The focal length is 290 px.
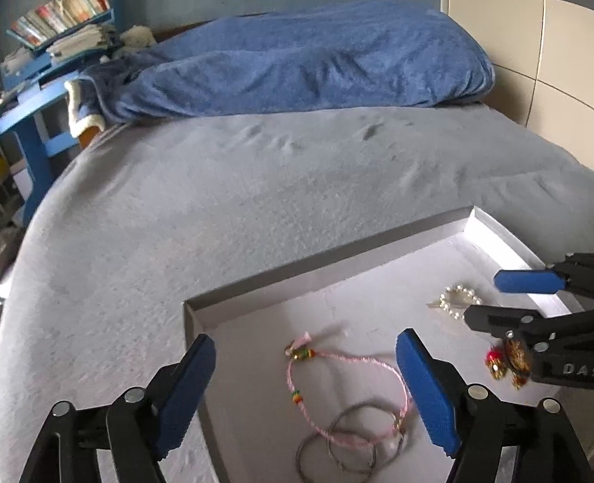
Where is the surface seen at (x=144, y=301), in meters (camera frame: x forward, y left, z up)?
(0.232, 0.142, -0.053)

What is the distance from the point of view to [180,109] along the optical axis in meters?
0.68

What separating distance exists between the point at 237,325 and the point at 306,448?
106mm

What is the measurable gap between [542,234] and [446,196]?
15.0 centimetres

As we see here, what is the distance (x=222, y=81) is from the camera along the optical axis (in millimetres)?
692

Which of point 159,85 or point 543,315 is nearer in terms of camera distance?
point 543,315

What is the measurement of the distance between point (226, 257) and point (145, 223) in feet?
0.46

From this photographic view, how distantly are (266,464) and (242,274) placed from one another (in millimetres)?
164

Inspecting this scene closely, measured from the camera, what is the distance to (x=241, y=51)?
2.334ft

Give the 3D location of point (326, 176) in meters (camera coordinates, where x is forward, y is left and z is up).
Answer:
(0.383, -0.040, 0.090)

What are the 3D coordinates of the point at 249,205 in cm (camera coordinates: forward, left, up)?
(34.0, 5.7, 4.4)

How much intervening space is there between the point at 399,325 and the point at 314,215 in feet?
0.53

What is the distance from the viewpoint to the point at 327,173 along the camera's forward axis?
0.39 metres

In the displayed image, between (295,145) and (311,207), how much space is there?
0.19 meters

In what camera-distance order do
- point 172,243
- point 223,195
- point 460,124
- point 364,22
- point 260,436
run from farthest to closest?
1. point 364,22
2. point 460,124
3. point 223,195
4. point 172,243
5. point 260,436

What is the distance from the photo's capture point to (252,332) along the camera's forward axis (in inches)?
8.04

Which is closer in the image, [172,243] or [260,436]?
[260,436]

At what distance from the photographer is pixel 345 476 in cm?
12.2

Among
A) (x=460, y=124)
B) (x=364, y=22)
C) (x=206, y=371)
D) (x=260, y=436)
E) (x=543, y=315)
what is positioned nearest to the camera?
(x=206, y=371)

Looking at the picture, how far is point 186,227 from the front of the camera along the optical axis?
31.4cm

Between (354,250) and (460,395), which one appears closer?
(460,395)

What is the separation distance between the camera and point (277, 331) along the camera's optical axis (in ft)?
0.67

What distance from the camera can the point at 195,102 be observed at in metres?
0.69
